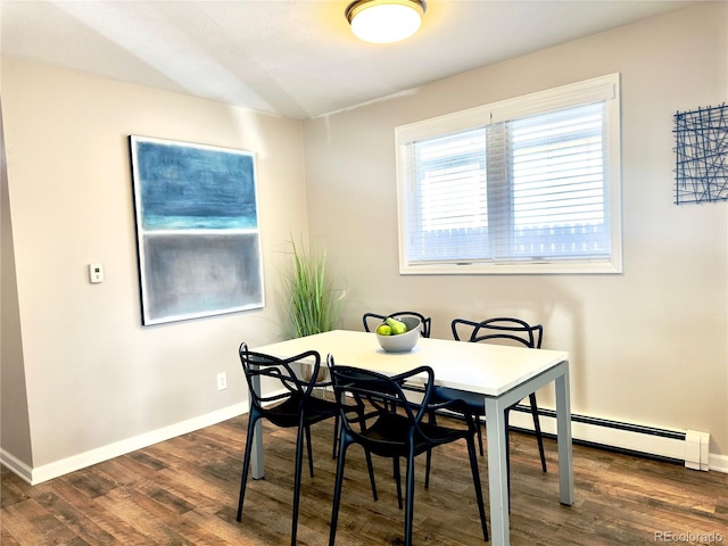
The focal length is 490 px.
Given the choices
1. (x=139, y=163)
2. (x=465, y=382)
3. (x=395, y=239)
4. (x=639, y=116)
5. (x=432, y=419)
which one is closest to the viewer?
(x=465, y=382)

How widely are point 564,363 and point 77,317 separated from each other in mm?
2775

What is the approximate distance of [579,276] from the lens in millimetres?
2951

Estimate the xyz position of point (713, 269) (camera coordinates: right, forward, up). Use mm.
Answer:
(1790, 2514, 20)

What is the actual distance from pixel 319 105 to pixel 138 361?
2.36m

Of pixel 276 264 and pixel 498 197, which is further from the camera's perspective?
pixel 276 264

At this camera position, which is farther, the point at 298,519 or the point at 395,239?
the point at 395,239

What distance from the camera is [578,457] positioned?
280 centimetres

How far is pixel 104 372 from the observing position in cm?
312

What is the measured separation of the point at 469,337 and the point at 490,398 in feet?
5.50

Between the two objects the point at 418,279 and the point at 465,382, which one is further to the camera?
the point at 418,279

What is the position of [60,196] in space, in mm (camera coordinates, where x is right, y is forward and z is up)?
(-1804, 2924, 457)

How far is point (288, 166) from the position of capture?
4309mm

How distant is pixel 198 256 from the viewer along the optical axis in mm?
3572

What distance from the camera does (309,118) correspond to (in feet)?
14.3

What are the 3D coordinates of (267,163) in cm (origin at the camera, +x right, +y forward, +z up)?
(-81, 413, 92)

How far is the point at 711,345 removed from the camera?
2553 mm

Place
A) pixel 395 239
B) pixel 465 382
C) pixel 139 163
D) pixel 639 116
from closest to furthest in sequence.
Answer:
pixel 465 382 < pixel 639 116 < pixel 139 163 < pixel 395 239

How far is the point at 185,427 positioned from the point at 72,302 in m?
1.20

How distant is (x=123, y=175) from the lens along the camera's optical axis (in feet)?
10.5

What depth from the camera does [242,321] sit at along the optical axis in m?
3.92

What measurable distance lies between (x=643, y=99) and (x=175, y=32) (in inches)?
99.0

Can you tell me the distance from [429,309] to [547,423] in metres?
1.11
